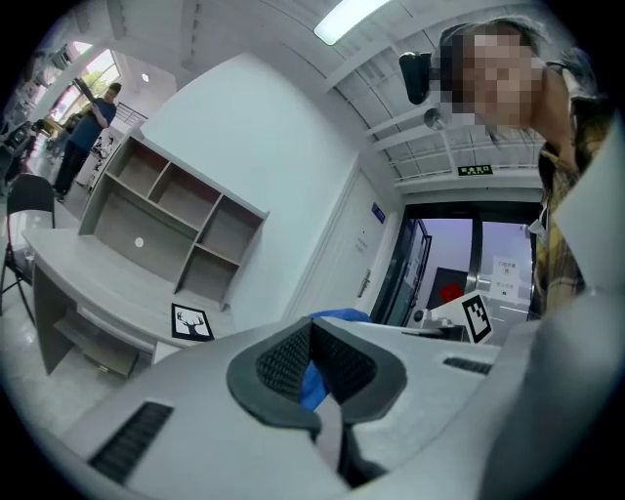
camera to pixel x=444, y=211 distance pls

1584 millimeters.

Would pixel x=290, y=291 be more than 350 millimeters from the camera in this shot? Write 1 for yes and 0 for no.

1

Which lies at the greater depth: pixel x=422, y=241 or pixel x=191, y=221?

Pixel x=422, y=241.

I want to know how far pixel x=303, y=187 is from the camera.

798 millimeters.

Pixel x=301, y=233 and pixel x=402, y=198: which of them is farther from the lens?

Pixel x=402, y=198.

